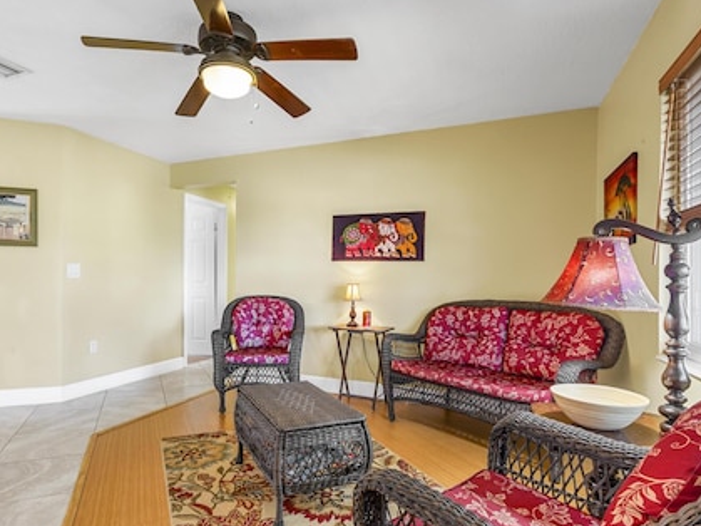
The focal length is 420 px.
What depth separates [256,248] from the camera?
4429mm

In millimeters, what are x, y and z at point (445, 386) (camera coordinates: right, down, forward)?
(643, 864, 3002)

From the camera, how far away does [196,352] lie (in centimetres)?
572

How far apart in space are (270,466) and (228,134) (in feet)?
9.88

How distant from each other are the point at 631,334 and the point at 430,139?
216 centimetres

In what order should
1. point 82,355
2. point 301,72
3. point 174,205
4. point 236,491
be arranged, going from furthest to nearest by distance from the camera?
point 174,205 → point 82,355 → point 301,72 → point 236,491

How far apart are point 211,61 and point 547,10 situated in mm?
1667

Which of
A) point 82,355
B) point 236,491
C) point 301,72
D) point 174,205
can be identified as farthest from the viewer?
point 174,205

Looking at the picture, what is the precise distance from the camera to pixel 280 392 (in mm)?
2308

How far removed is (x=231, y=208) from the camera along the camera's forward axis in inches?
230

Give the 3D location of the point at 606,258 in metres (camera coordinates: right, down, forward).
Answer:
(0.78, -0.01, 1.42)

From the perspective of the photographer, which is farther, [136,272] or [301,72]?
[136,272]

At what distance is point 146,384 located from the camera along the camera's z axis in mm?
4066

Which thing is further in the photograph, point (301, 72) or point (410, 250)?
point (410, 250)

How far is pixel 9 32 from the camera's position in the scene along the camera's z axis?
2167 mm

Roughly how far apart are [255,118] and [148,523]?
292cm

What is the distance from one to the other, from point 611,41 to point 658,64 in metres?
0.40

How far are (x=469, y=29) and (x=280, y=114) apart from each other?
1579 mm

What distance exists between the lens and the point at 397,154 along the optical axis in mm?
4009

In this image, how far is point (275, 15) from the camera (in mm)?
2170

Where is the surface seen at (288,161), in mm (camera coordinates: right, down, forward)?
(-659, -1021, 4333)

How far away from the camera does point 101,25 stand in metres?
2.14

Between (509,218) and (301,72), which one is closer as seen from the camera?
(301,72)
